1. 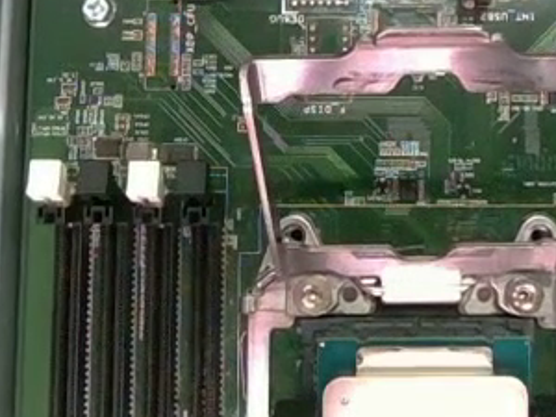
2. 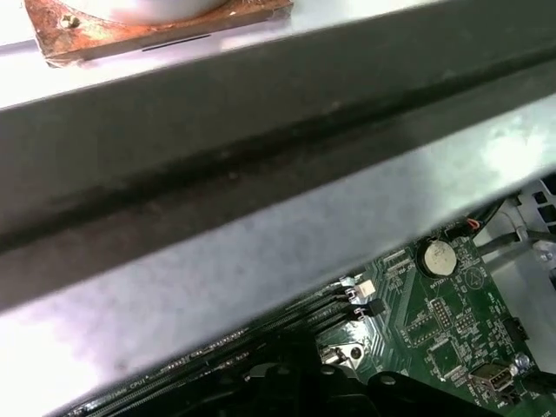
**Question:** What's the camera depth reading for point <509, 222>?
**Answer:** 231 millimetres.

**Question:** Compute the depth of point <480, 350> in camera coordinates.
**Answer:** 187 millimetres.

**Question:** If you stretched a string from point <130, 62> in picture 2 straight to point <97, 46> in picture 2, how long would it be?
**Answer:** 19 millimetres.

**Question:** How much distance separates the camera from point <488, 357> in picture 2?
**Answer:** 187 millimetres.

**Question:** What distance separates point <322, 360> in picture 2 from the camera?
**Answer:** 165 millimetres.

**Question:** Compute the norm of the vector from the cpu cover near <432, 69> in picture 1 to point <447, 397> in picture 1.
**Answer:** 72 millimetres.

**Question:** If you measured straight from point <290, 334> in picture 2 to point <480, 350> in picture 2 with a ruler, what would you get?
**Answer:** 114 millimetres.

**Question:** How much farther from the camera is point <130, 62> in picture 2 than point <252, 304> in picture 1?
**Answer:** 36 millimetres.

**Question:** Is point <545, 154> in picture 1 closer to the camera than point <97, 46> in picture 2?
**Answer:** Yes.

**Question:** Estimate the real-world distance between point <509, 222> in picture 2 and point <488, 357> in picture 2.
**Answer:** 94 millimetres.

